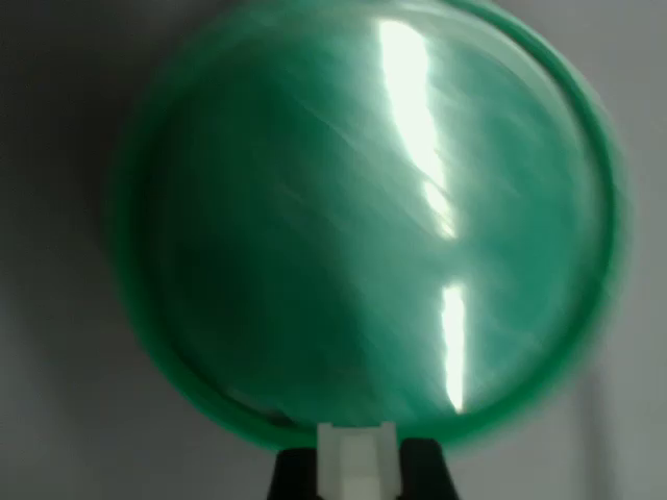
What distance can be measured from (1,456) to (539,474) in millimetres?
117

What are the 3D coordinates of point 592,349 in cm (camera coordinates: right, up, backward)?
(5.3, -2.0, -13.2)

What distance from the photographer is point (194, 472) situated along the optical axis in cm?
14.1

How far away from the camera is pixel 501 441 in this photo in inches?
5.47

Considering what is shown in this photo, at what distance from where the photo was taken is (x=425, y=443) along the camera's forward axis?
0.106m

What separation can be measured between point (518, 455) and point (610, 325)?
0.035 meters

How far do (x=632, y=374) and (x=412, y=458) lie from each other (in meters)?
0.059

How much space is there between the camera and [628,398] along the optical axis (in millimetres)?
135

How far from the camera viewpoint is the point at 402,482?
9.8 cm

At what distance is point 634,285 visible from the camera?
128 millimetres

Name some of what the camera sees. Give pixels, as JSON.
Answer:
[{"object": "green lid", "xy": [355, 229]}, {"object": "white terminal", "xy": [356, 459]}]

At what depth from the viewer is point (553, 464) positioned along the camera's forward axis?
140mm

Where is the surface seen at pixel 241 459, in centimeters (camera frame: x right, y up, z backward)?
(-2.1, -4.6, -14.1)

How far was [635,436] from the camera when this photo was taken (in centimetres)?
13.9
